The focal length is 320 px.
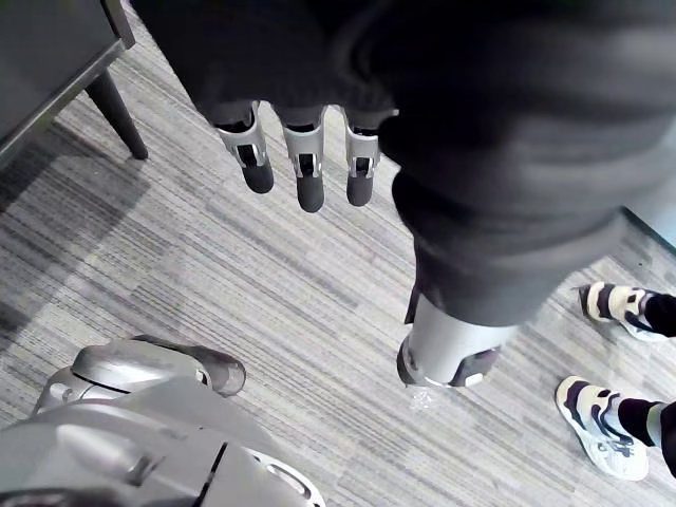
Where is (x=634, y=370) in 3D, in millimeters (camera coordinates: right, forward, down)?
(752, 834, 280)

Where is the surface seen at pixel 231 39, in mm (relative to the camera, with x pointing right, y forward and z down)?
(-27, 75, -53)

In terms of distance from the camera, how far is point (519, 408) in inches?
29.19

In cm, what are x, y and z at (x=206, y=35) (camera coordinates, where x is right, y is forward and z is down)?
(-3.3, 7.6, -5.4)

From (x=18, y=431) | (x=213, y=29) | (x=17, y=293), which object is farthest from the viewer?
(x=17, y=293)

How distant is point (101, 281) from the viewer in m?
0.568

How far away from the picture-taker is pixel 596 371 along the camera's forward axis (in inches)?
31.80

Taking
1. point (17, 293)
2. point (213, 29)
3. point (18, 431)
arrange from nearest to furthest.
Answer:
point (213, 29) < point (18, 431) < point (17, 293)

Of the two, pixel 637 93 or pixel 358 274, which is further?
pixel 358 274

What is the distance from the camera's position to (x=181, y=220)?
24.36 inches

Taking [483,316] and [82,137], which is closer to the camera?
[483,316]

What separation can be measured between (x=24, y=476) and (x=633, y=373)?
3.751 feet

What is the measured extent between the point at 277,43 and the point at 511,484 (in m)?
0.916

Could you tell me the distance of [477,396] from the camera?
2.342 feet

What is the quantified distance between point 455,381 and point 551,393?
831 mm

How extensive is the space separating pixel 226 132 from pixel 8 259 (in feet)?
2.166

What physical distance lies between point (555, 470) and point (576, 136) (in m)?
0.964

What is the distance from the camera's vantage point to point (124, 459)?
0.421 feet

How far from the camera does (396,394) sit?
26.29 inches

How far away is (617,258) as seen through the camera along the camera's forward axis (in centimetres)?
85.8

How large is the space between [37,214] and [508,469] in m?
1.066

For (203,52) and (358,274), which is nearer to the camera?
(203,52)

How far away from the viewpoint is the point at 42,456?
120 mm
